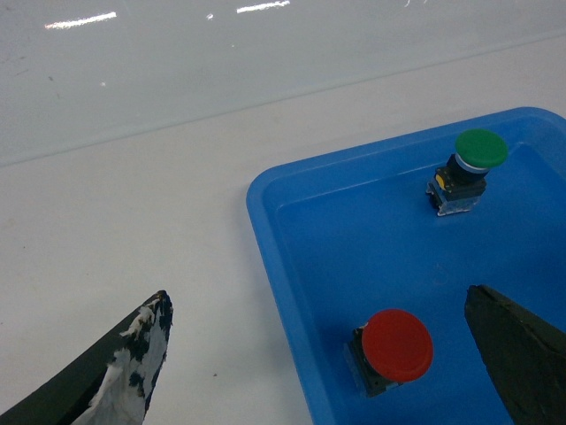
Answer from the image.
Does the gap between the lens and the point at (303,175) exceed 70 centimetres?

Nope.

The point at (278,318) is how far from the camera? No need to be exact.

28 centimetres from the camera.

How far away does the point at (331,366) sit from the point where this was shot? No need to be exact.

The camera is 26 centimetres from the point at (331,366).

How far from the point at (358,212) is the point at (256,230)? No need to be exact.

Roughly 10 centimetres in a straight line.

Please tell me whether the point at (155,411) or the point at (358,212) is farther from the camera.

It's the point at (358,212).

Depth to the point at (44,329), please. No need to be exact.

28 centimetres, roughly.

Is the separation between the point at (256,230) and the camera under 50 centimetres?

Yep.

